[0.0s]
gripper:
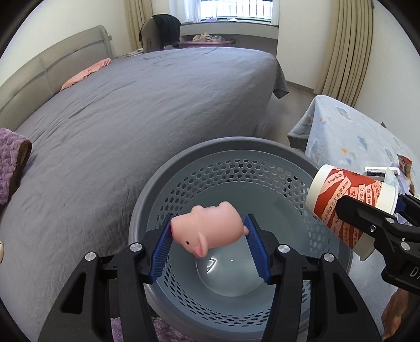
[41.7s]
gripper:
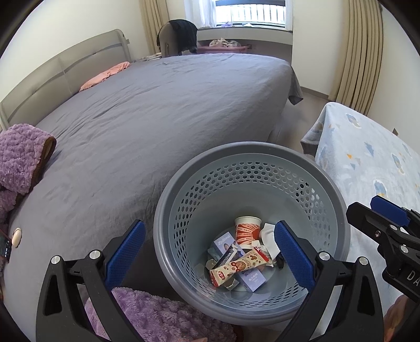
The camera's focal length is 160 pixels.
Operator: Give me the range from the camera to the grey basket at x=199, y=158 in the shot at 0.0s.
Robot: 23 cm.
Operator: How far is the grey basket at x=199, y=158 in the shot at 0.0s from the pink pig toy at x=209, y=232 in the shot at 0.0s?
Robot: 15 cm.
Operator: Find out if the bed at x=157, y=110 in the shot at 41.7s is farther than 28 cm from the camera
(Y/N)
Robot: Y.
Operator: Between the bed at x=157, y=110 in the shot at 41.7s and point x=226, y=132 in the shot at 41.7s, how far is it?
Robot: 18 cm.
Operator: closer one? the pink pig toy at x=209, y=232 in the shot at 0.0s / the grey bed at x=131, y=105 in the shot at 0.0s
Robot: The pink pig toy.
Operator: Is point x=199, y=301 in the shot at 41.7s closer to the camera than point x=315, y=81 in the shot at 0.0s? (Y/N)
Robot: Y.
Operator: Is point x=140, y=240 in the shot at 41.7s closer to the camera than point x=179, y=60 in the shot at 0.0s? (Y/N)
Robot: Y.
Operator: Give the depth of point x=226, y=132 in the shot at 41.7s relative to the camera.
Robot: 34 cm.
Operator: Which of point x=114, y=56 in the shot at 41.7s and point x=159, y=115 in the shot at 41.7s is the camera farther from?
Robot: Point x=114, y=56 in the shot at 41.7s.
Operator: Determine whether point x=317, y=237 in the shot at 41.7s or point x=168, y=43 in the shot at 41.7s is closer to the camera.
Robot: Point x=317, y=237 in the shot at 41.7s.
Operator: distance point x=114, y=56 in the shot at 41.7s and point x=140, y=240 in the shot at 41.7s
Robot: 233 cm.
